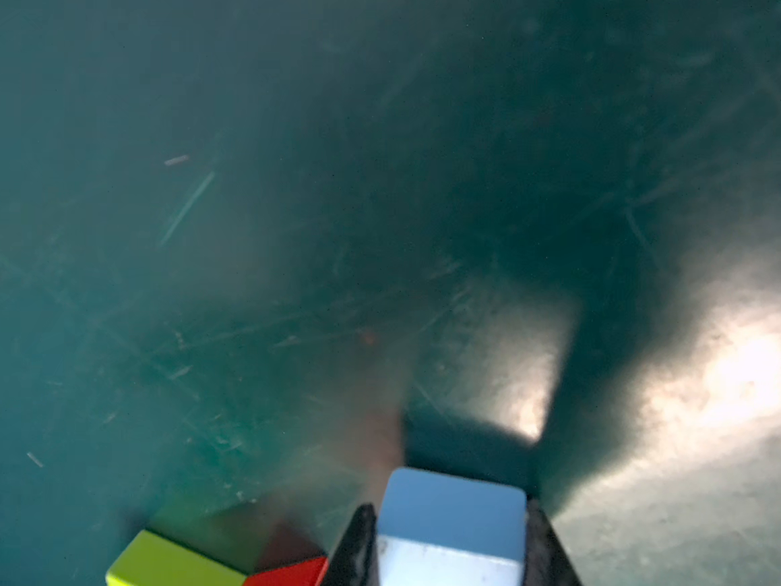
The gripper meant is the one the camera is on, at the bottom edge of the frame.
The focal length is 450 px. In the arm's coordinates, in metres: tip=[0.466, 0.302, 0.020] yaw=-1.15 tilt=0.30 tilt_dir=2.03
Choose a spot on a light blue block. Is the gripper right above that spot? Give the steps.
Light blue block: pixel (451, 522)
Where the gripper would land: (450, 558)
Gap right in the image ≈ 0.001 m
Gap up in the image ≈ 0.017 m
Image right, in the arm's axes = (cos(yaw), sin(yaw)) = (cos(-1.15), sin(-1.15)) = (0.408, -0.913)
Image up, in the arm's axes = (-sin(yaw), cos(yaw)) = (0.913, 0.408)
Move = gap right × image right + gap up × image up = 0.001 × (0.408, -0.913) + 0.017 × (0.913, 0.408) = (0.016, 0.006) m
Target = tip + move = (0.466, 0.302) + (0.016, 0.006) = (0.482, 0.308) m
Distance to move = √(0.016² + 0.006²) = 0.017 m
Lined up (within 0.02 m)? 0.017 < 0.02, so yes
